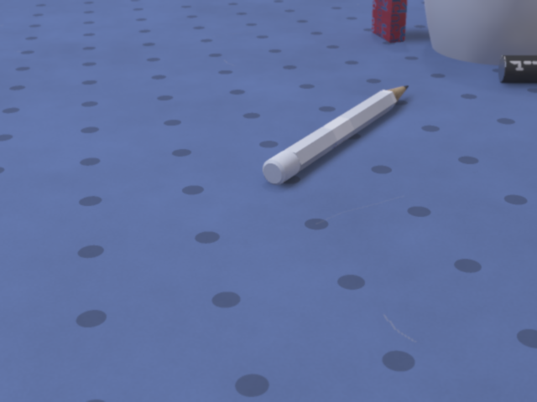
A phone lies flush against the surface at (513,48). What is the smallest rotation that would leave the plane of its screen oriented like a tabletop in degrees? 74°
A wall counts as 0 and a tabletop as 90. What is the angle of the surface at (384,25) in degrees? 0°
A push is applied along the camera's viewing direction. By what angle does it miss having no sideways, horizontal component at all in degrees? 64°
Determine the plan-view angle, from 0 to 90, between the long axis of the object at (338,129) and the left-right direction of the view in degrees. 57°
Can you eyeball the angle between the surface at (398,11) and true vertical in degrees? 0°
